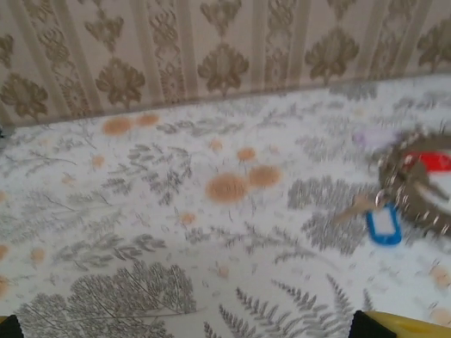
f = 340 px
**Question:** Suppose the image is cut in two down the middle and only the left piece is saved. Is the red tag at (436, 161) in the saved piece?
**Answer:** No.

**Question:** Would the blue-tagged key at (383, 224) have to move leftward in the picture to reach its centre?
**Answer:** Yes.

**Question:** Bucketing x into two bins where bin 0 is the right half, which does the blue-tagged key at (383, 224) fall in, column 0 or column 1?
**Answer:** Column 0.

